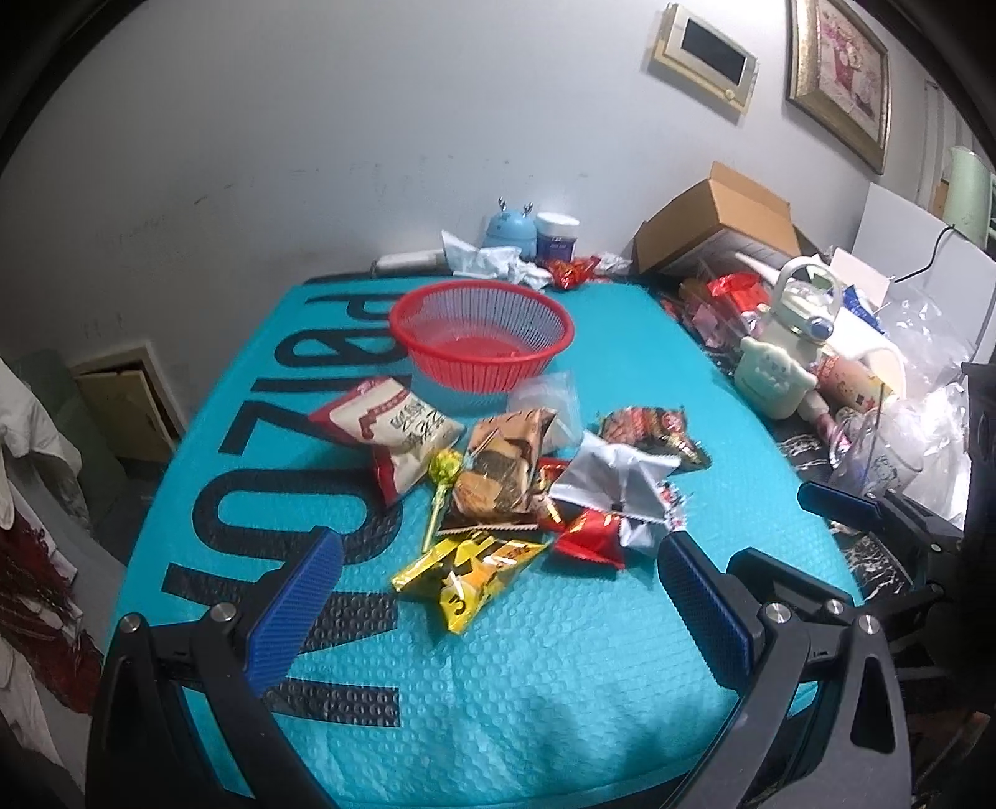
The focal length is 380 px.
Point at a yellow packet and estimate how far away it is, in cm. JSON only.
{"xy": [464, 570], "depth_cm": 19.1}
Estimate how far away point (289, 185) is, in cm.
48.1
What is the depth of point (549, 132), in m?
0.50
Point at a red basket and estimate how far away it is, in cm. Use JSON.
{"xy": [481, 335], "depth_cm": 43.9}
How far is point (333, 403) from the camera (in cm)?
25.6
